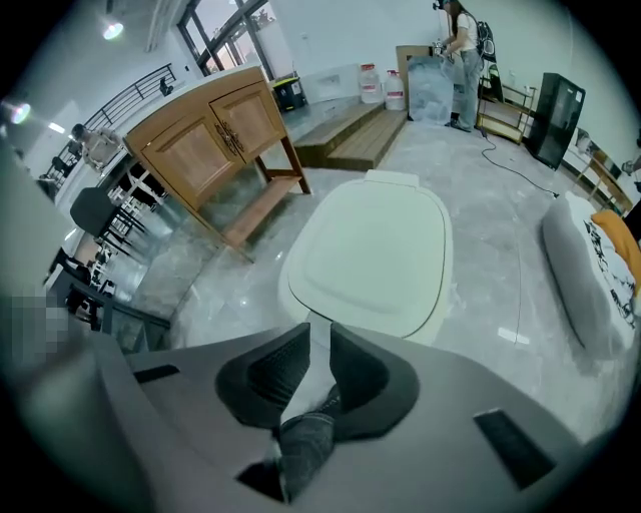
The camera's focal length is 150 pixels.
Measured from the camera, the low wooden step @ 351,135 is 1.09 m away.
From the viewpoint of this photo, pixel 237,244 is 0.69 m away.
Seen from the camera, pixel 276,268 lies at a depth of 0.72 m.
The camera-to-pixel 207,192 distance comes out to 0.46 m.
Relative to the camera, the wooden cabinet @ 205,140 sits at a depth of 0.38 m.
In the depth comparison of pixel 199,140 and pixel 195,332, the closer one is pixel 199,140.
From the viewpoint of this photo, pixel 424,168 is 0.81 m away.
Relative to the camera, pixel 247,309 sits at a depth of 0.65 m.
